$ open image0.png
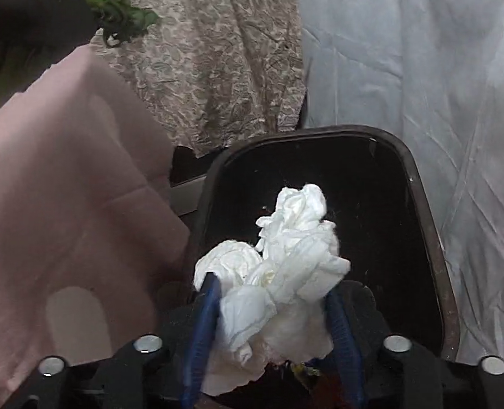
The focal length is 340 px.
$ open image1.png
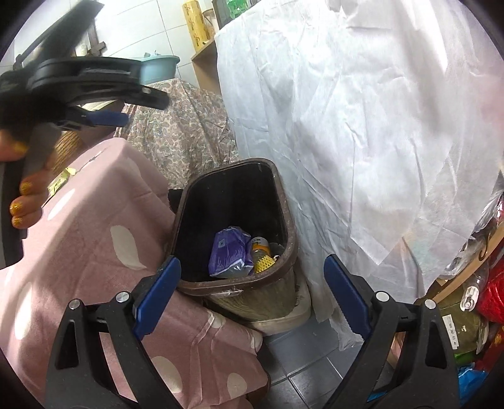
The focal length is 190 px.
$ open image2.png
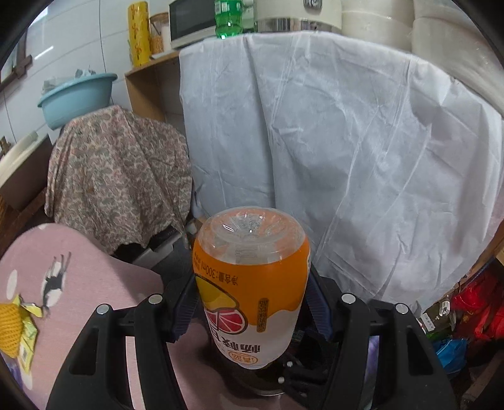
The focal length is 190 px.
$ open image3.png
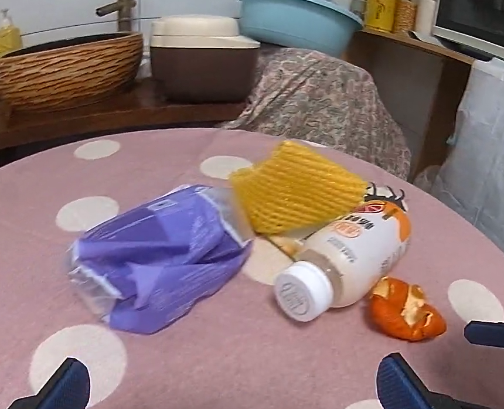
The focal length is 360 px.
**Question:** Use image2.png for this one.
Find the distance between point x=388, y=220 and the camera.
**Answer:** It's about 22.2 cm away.

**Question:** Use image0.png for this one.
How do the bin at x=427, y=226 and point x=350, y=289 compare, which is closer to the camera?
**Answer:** I'd say point x=350, y=289.

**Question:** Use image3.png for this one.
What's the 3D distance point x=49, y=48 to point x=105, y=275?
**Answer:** They're about 89.2 cm apart.

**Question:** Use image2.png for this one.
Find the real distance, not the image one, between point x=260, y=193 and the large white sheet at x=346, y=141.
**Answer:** Just about 23.6 cm.

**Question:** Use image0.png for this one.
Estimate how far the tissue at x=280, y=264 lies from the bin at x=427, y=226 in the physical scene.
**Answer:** roughly 18.6 cm

